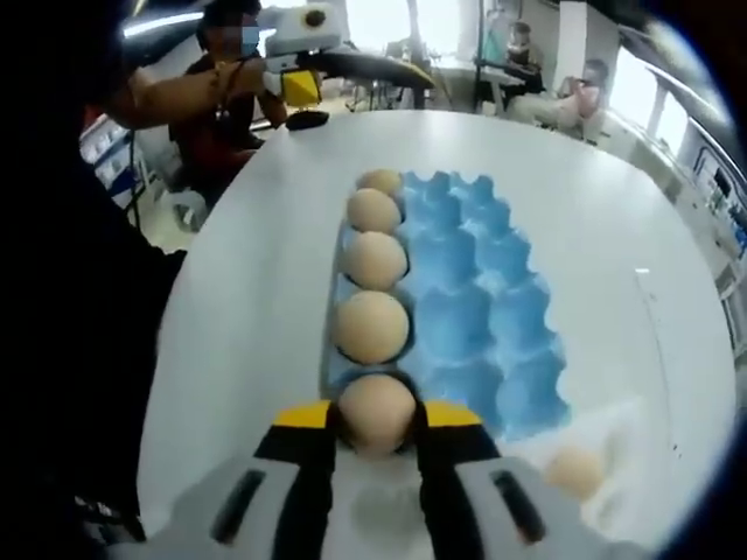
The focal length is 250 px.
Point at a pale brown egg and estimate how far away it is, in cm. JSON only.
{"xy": [382, 180], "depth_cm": 19.9}
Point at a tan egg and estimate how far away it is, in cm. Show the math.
Location: (371, 321)
Edge pixels: (335, 321), (407, 334)
Size in the image = sqrt((407 - 335)**2 + (334 - 321)**2) = 73 px
True size ~ 3.8 cm
Depth = focal length * true size / size in the image = 250 * 3.8 / 73 = 13.0 cm
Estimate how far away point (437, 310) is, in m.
0.147
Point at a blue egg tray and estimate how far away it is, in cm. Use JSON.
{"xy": [481, 350], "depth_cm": 12.9}
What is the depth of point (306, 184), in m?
0.284
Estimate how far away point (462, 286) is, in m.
0.152
